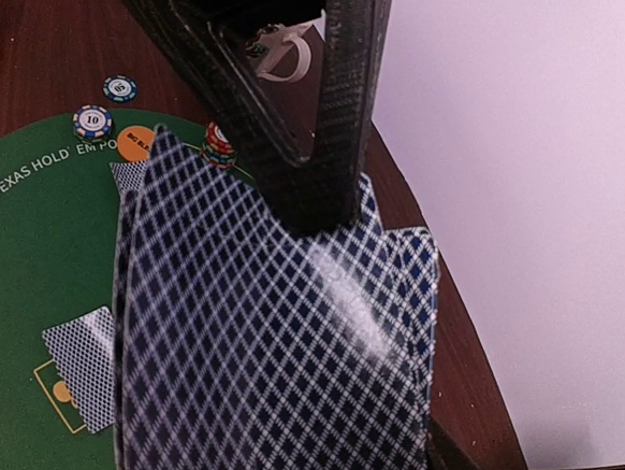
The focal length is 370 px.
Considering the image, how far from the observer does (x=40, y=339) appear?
217mm

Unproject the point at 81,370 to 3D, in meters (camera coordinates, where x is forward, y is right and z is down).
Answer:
(0.226, -0.176, 0.104)

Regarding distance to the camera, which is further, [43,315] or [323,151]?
[43,315]

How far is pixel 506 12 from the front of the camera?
17.41 inches

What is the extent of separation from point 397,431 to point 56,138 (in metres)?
0.367

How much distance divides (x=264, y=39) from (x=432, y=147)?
34.2 centimetres

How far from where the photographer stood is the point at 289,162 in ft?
0.249

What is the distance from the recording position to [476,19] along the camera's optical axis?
481 millimetres

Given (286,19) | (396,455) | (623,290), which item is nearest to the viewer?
(396,455)

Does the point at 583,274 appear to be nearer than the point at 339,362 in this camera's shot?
No

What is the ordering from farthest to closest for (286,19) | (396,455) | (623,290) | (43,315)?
(623,290) → (43,315) → (286,19) → (396,455)

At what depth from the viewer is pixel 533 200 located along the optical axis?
1.575 feet

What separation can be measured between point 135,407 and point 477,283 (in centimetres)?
60.2

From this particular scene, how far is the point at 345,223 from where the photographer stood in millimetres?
77

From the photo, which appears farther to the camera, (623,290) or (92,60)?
(623,290)

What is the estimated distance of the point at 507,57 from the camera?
462 millimetres

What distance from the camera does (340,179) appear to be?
0.245ft

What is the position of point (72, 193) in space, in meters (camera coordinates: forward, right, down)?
(0.277, -0.216, -0.036)

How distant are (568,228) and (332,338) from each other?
532mm

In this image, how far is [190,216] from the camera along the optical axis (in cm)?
6.0

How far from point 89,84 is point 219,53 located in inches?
14.31

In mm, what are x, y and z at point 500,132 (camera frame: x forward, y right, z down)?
(499, 293, -156)

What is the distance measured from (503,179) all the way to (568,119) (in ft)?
0.462
